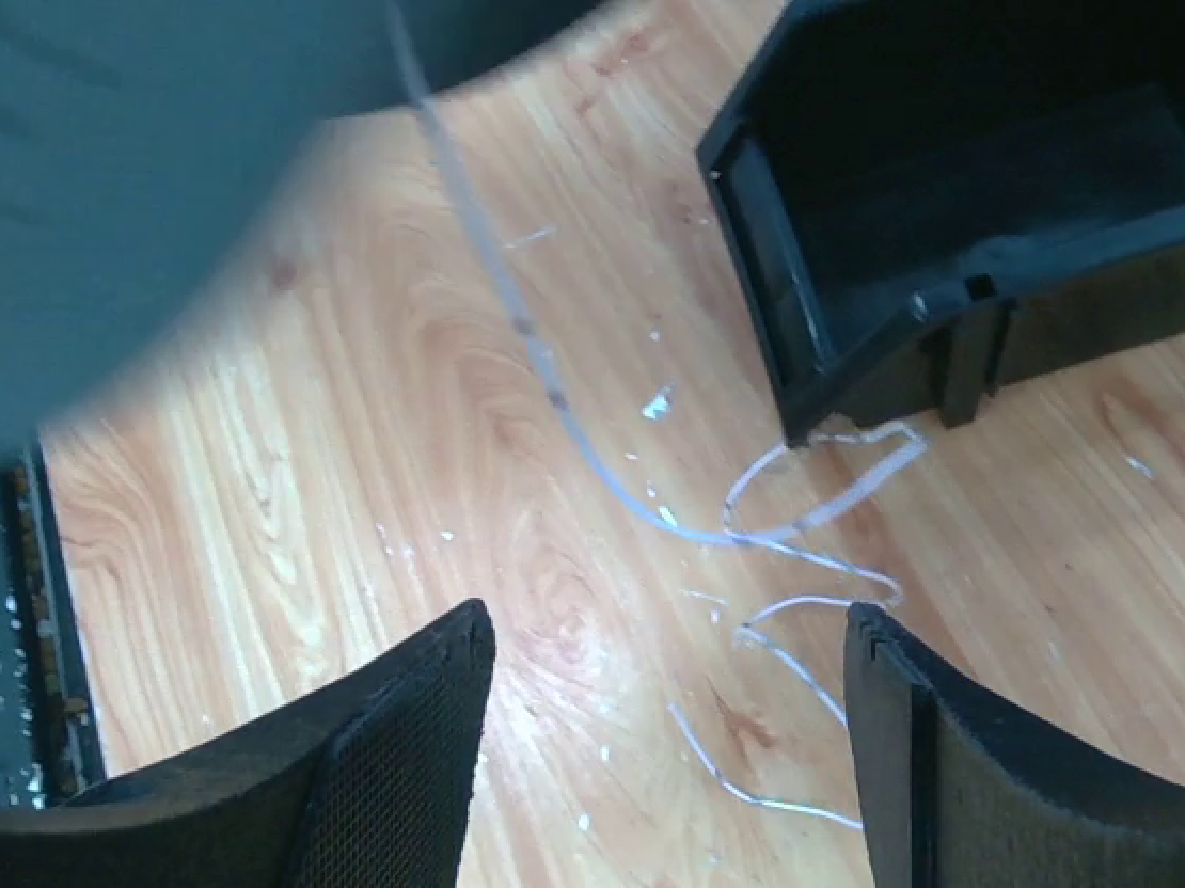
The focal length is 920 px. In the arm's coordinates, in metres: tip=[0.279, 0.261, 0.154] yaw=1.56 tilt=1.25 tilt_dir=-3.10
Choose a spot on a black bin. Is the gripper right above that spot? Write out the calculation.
Black bin: at (1032, 182)
Spot straight below the gripper: (751, 742)
Error right in the picture: about 0.104 m
Error up in the picture: about 0.194 m
Picture right, in the arm's axes = (cos(yaw), sin(yaw)) = (cos(1.56), sin(1.56)) = (0.011, 1.000)
Picture up, in the arm's axes = (-sin(yaw), cos(yaw)) = (-1.000, 0.011)
Move = error right * picture right + error up * picture up = 0.104 * (0.011, 1.000) + 0.194 * (-1.000, 0.011) = (-0.193, 0.106) m
Target = tip + move = (0.279, 0.261) + (-0.193, 0.106) = (0.086, 0.367) m
Distance to move = sqrt((-0.193)^2 + 0.106^2) = 0.220 m
Lined up (within 0.02 m)? 0.220 >= 0.02, so no
